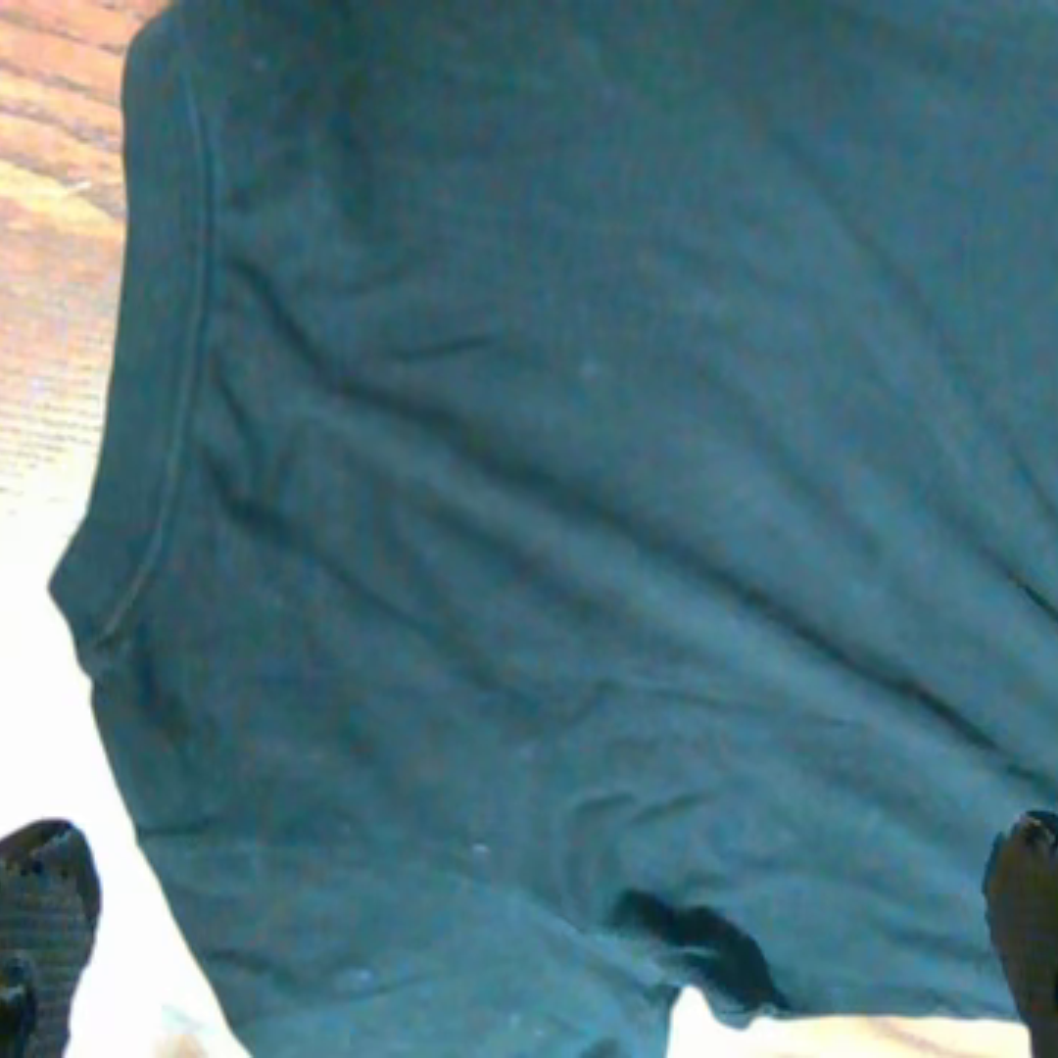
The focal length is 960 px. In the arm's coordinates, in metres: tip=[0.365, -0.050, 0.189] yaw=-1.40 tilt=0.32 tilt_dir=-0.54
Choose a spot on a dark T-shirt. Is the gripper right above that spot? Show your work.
Dark T-shirt: pixel (789, 451)
Going straight down, the gripper lands at: (403, 505)
Gap right in the image ≈ 0.118 m
Gap up in the image ≈ 0.015 m
Image right, in the arm's axes = (cos(yaw), sin(yaw)) = (cos(-1.40), sin(-1.40)) = (0.170, -0.985)
Image up, in the arm's axes = (-sin(yaw), cos(yaw)) = (0.985, 0.170)
Move = gap right · image right + gap up · image up = 0.118 · (0.170, -0.985) + 0.015 · (0.985, 0.170) = (0.035, -0.114) m
Goal = tip + move = (0.365, -0.050) + (0.035, -0.114) = (0.400, -0.164) m
Length of the move = √(0.035² + (-0.114)²) = 0.119 m
Lined up (within 0.02 m)? 0.119 ≥ 0.02, so no
